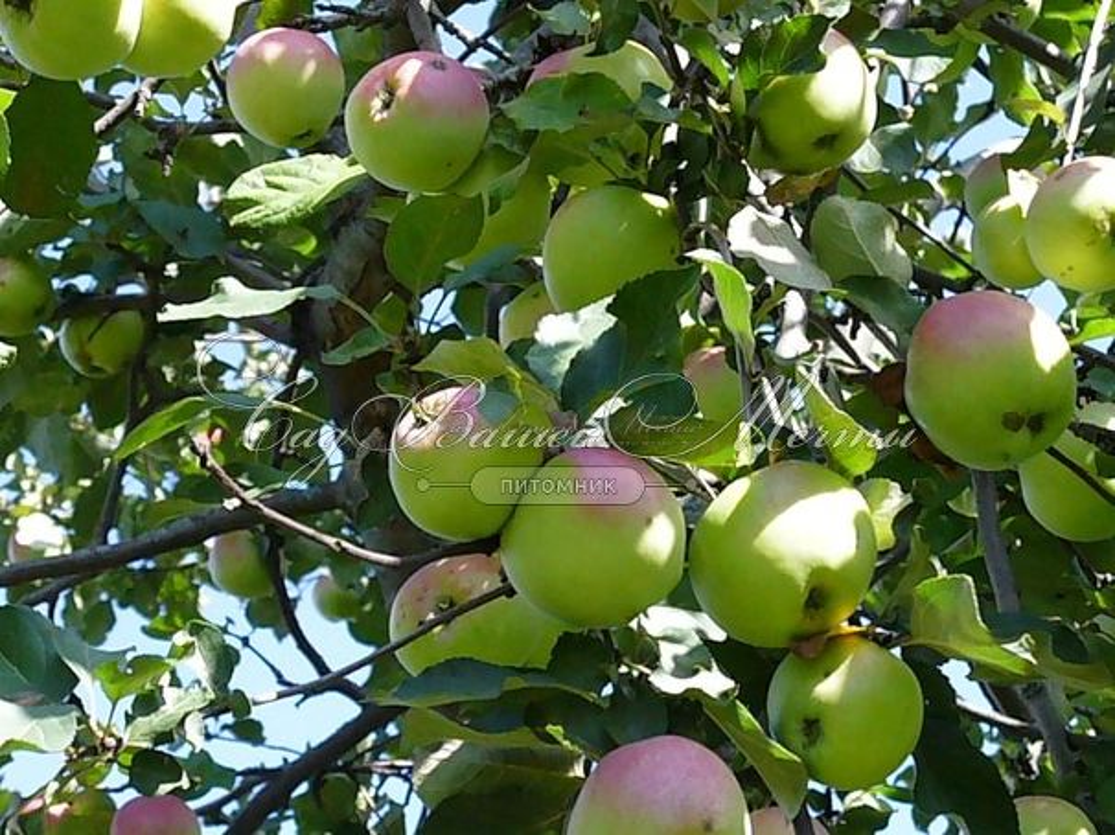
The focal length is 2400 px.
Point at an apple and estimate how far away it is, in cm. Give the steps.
Pixel: (595, 539)
Endpoints: (514, 585), (672, 493)
Apparent size = sqrt((672 - 514)**2 + (585 - 493)**2) = 183 px
Actual size ~ 7.2 cm
Distance from the camera = focal length * actual size / apparent size = 2400 * 7.2 / 183 = 94.4 cm
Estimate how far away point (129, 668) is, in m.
1.15
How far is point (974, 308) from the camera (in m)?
1.02
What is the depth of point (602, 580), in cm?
94.0
